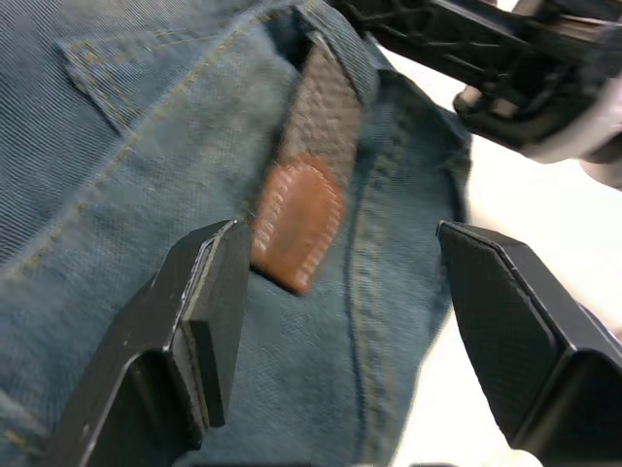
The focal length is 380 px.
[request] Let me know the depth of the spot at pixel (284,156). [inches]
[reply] ~4.8 in
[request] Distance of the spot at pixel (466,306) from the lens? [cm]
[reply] ~8.2 cm
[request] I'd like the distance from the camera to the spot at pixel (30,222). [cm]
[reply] ~8.7 cm
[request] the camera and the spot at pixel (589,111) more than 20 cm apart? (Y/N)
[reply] N
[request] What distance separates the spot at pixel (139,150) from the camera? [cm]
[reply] ~10.3 cm
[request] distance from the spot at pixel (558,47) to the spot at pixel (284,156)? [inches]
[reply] ~3.8 in
